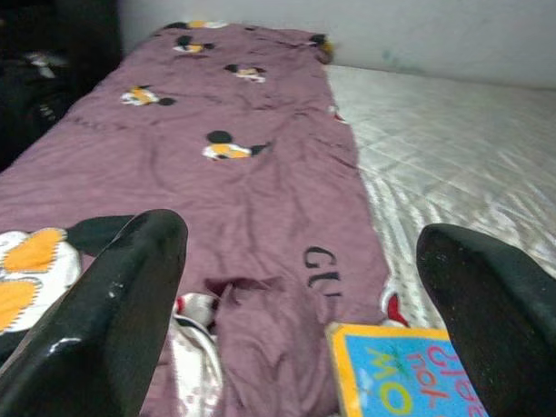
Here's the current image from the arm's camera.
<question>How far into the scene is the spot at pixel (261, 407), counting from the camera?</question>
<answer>~29.5 cm</answer>
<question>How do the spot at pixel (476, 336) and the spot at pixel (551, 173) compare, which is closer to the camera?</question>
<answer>The spot at pixel (476, 336)</answer>
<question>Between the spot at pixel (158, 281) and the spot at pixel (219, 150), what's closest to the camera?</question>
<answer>The spot at pixel (158, 281)</answer>
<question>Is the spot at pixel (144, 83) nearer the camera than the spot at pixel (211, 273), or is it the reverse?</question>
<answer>The spot at pixel (211, 273)</answer>
